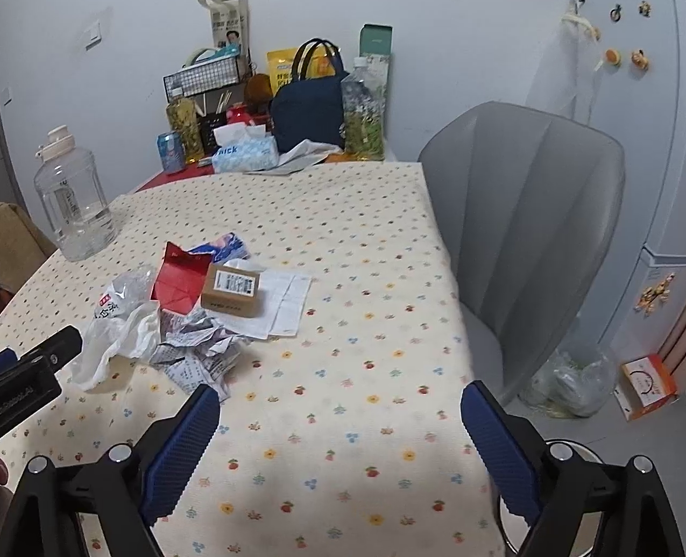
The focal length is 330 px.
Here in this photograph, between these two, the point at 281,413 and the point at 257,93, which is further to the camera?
the point at 257,93

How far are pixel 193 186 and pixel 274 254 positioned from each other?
1.247 feet

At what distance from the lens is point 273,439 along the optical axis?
199 millimetres

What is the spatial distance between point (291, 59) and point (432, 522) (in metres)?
0.988

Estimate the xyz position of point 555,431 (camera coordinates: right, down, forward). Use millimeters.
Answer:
(710, 498, 844)

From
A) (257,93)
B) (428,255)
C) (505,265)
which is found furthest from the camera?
(257,93)

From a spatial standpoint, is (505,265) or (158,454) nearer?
(158,454)

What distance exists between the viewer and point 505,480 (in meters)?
0.070

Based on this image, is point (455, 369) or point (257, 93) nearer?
point (455, 369)

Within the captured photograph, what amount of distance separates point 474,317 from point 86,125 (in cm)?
157.6

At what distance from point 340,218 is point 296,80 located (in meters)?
0.473

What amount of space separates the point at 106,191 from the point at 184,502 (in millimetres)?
1444

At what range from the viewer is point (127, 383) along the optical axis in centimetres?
23.5

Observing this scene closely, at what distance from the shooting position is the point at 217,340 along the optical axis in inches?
8.51

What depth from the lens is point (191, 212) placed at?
526 mm

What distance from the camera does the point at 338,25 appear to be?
0.825 m

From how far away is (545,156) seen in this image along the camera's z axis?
1.695 feet

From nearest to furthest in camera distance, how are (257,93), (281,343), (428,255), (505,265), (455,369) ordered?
1. (455,369)
2. (281,343)
3. (428,255)
4. (505,265)
5. (257,93)

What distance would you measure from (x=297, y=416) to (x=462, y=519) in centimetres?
13.1

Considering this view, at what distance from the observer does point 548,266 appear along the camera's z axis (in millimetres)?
490

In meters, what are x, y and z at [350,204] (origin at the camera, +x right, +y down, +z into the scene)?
(0.012, -0.112, 0.494)

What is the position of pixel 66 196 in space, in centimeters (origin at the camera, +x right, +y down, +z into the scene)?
(-43.9, -13.8, 37.9)

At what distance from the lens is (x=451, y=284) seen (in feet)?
1.107
